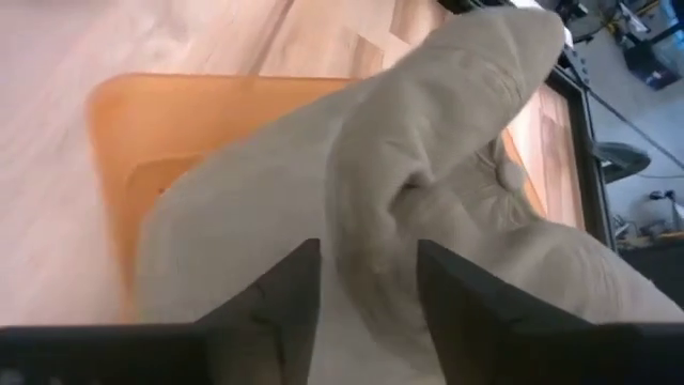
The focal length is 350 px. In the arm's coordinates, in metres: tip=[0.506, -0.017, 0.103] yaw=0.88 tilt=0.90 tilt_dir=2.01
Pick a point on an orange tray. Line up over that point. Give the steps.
Orange tray: at (140, 119)
Spot straight below the gripper: (374, 253)
Gap right in the picture: about -0.078 m
Gap up in the picture: about 0.056 m
Picture right, in the arm's axes = (cos(yaw), sin(yaw)) = (cos(0.88), sin(0.88)) = (0.637, 0.771)
Picture up, in the arm's axes = (-sin(yaw), cos(yaw)) = (-0.771, 0.637)
Move = gap right * picture right + gap up * picture up = -0.078 * (0.637, 0.771) + 0.056 * (-0.771, 0.637) = (-0.093, -0.024) m
Target = tip + move = (0.506, -0.017) + (-0.093, -0.024) = (0.413, -0.041) m
Distance to move = sqrt((-0.093)^2 + (-0.024)^2) = 0.096 m
Lined up to begin with (within 0.02 m)? 0.096 >= 0.02, so no
